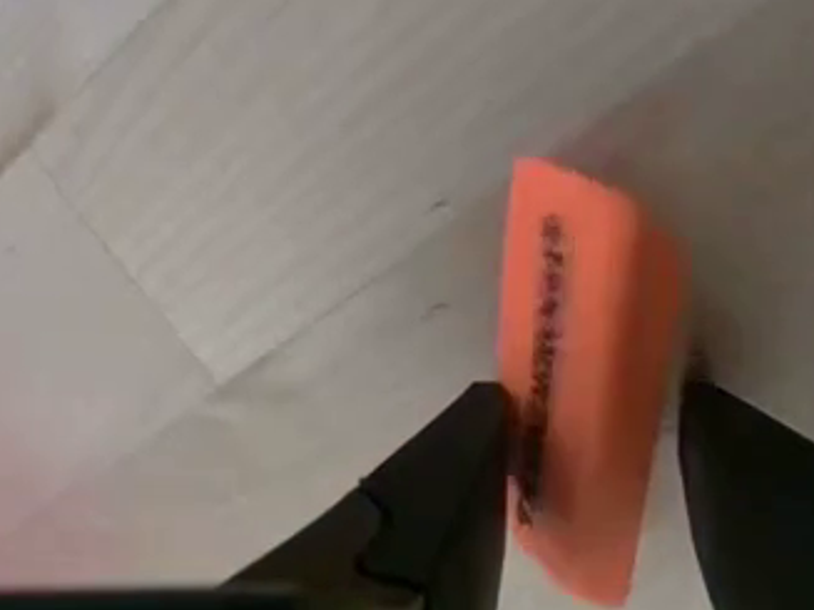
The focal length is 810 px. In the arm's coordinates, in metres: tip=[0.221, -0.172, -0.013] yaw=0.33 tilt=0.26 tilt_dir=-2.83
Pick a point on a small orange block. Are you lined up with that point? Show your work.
Small orange block: at (583, 402)
Spot straight below the gripper: (608, 420)
Error right in the picture ≈ -0.002 m
Error up in the picture ≈ 0.008 m
Picture right, in the arm's axes = (cos(yaw), sin(yaw)) = (cos(0.33), sin(0.33)) = (0.946, 0.324)
Picture up, in the arm's axes = (-sin(yaw), cos(yaw)) = (-0.324, 0.946)
Move = error right × picture right + error up × picture up = -0.002 × (0.946, 0.324) + 0.008 × (-0.324, 0.946) = (-0.004, 0.007) m
New position = tip + move = (0.221, -0.172) + (-0.004, 0.007) = (0.217, -0.165) m
Distance to move = √((-0.004)² + 0.007²) = 0.008 m
Lined up (within 0.02 m)? 0.008 < 0.02, so yes
